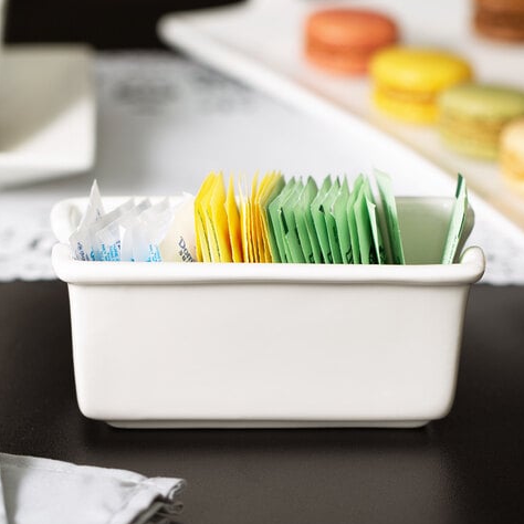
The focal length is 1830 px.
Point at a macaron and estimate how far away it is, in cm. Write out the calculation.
Location: (415, 81)
Opposite edges: (374, 92), (470, 66)
Size in the image = √((470 − 374)² + (92 − 66)²) = 99 px
Physical size ≈ 4.6 cm
Depth = focal length × physical size ÷ size in the image = 1830 × 4.6 ÷ 99 = 85.0 cm
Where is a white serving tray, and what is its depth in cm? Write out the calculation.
Location: (270, 334)
Opposite edges: (74, 341), (462, 327)
Size in the image = √((462 − 74)² + (341 − 327)²) = 388 px
Physical size ≈ 12.0 cm
Depth = focal length × physical size ÷ size in the image = 1830 × 12.0 ÷ 388 = 56.6 cm
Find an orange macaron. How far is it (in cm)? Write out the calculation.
Location: (347, 39)
Opposite edges: (305, 45), (398, 29)
Size in the image = √((398 − 305)² + (45 − 29)²) = 94 px
Physical size ≈ 4.6 cm
Depth = focal length × physical size ÷ size in the image = 1830 × 4.6 ÷ 94 = 89.6 cm
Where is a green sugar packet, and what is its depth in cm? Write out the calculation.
Location: (387, 217)
Opposite edges: (378, 170), (397, 263)
Size in the image = √((397 − 378)² + (263 − 170)²) = 95 px
Physical size ≈ 3.0 cm
Depth = focal length × physical size ÷ size in the image = 1830 × 3.0 ÷ 95 = 57.8 cm
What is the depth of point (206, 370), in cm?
56.5
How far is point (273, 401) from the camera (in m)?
0.57
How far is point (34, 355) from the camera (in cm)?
62.9
